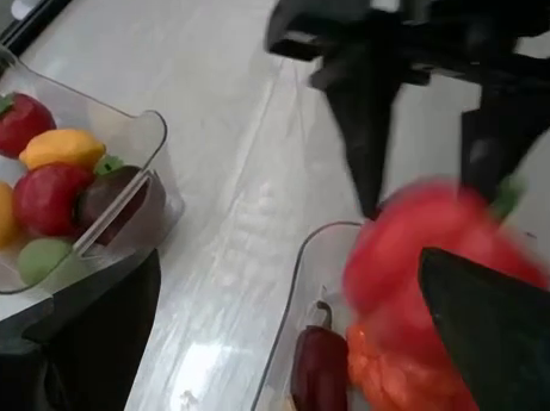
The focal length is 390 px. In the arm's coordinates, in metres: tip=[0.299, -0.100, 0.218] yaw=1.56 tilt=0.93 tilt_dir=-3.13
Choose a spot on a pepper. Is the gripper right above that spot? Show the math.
Pepper: pixel (320, 373)
Where the gripper would land: (278, 384)
Offset right in the image ≈ 0.028 m
Offset up in the image ≈ 0.001 m
Image right, in the arm's axes = (cos(yaw), sin(yaw)) = (cos(1.56), sin(1.56)) = (0.011, 1.000)
Image up, in the arm's axes = (-sin(yaw), cos(yaw)) = (-1.000, 0.011)
Move = offset right × image right + offset up × image up = 0.028 × (0.011, 1.000) + 0.001 × (-1.000, 0.011) = (-0.001, 0.028) m
New position = tip + move = (0.299, -0.100) + (-0.001, 0.028) = (0.298, -0.072) m
Length of the move = √((-0.001)² + 0.028²) = 0.028 m
Lined up (within 0.02 m)? 0.028 ≥ 0.02, so no
